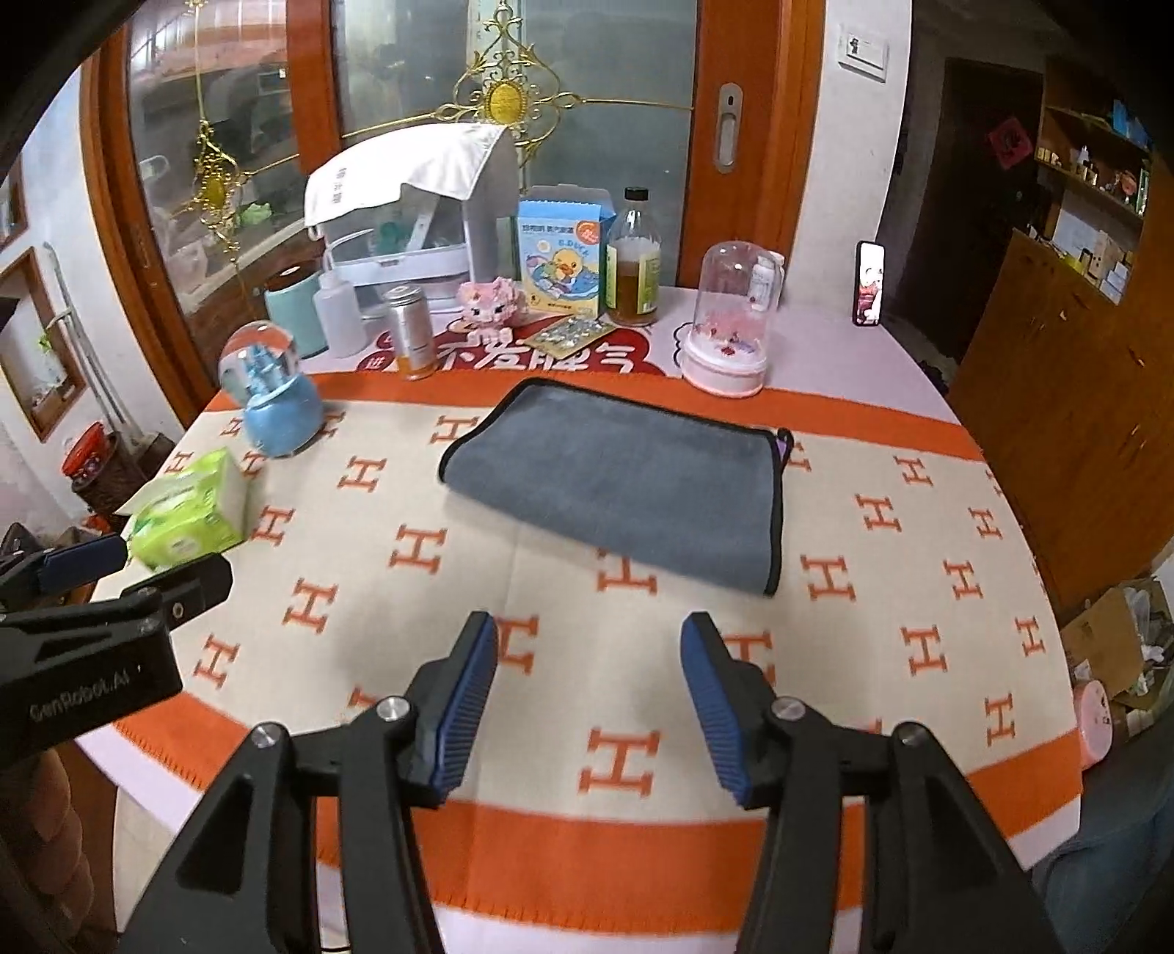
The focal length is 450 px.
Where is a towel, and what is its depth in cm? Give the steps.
Location: (624, 477)
Edges: (452, 444), (783, 515)
Size in the image = √((783 − 452)² + (515 − 444)²) = 339 px
Physical size ≈ 29.8 cm
Distance = focal length × physical size / size in the image = 450 × 29.8 / 339 = 39.6 cm
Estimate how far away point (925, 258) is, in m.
2.081
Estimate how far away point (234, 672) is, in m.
0.269
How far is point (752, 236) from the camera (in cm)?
63.0
